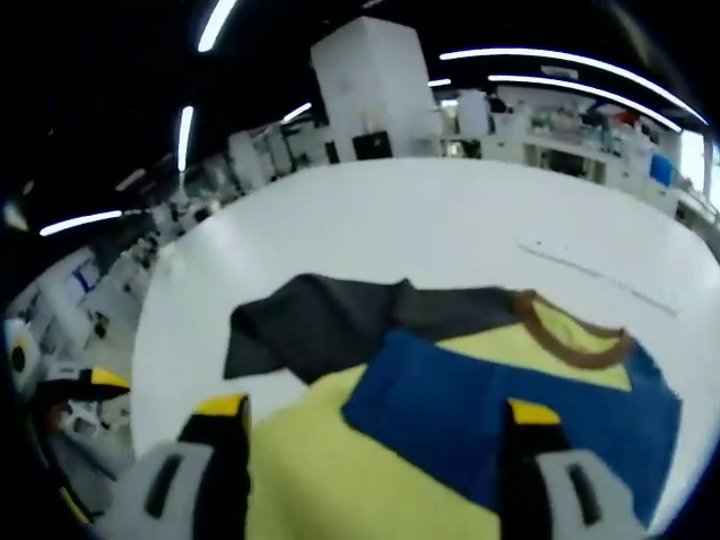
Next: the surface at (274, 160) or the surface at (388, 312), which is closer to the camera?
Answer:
surface at (388, 312)
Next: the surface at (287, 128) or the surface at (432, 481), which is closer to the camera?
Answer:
surface at (432, 481)
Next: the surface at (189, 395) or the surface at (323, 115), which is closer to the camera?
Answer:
surface at (189, 395)
